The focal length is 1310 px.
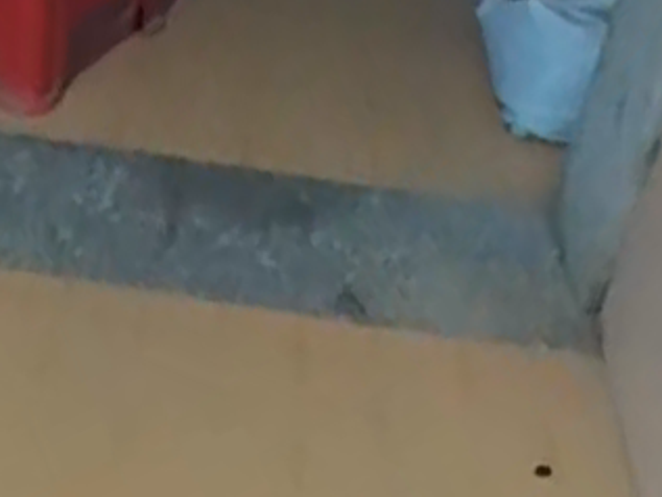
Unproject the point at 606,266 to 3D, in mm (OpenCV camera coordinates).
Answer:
(292, 18, 1449)

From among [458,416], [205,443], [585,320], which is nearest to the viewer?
[205,443]

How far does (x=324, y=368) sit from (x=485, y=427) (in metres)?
0.165

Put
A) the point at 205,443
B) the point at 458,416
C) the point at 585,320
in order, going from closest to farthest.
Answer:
the point at 205,443
the point at 458,416
the point at 585,320

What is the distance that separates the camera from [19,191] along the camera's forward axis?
1.397 meters

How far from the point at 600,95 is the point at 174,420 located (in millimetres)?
618

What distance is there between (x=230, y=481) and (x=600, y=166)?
57.2cm

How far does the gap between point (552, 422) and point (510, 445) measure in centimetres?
6.3

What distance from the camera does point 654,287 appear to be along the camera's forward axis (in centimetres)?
136.4

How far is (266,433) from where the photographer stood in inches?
47.13

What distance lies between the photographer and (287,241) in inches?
58.93

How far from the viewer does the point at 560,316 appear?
1467 mm

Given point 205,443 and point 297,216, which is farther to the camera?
point 297,216

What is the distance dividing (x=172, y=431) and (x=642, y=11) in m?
0.638

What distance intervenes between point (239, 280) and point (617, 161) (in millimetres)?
424

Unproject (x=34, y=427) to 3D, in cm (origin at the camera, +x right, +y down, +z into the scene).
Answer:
(-26.5, 16.0, 116.3)

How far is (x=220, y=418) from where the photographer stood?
3.953ft

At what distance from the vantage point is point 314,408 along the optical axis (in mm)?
1250

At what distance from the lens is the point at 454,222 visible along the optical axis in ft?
5.046

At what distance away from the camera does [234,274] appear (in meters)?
1.468

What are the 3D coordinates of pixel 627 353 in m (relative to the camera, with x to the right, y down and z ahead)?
(0.298, 0.106, 1.384)

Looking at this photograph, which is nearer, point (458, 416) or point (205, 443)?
point (205, 443)

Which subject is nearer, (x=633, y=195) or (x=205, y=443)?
(x=205, y=443)
